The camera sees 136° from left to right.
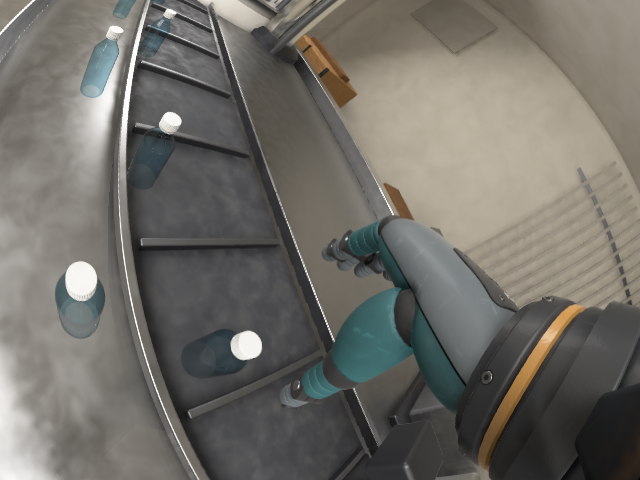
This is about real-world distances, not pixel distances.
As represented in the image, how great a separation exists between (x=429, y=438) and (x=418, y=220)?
281.2 cm

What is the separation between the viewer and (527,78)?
78.88 inches

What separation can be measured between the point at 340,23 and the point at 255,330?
15.307ft

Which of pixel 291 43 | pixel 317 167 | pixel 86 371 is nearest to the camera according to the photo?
pixel 86 371

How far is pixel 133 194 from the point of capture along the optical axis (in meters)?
0.389

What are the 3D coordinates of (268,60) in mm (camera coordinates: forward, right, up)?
(1280, -292, 1016)

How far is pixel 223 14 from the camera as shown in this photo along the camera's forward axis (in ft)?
3.579

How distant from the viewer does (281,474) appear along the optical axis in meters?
0.337

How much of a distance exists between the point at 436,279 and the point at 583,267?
3.107 m

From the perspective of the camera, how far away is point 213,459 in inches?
11.06

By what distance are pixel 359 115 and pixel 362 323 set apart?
3.614 metres

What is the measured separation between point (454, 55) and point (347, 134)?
2.512m

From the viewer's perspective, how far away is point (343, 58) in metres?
3.387

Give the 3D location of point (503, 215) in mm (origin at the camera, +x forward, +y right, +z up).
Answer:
(2314, 1872, 250)

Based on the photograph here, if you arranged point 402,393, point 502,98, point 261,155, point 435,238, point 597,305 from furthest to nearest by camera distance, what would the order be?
point 502,98 → point 597,305 → point 402,393 → point 261,155 → point 435,238

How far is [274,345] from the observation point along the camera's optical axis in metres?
0.483

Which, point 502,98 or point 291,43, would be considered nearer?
point 291,43

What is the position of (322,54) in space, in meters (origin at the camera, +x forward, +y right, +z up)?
(2.569, 0.028, 2.102)

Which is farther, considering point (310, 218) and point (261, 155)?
point (310, 218)

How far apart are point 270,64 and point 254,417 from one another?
61.48 inches

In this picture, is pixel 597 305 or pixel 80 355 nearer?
pixel 80 355

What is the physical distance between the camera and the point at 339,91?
2604mm

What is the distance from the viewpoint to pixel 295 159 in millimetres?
933
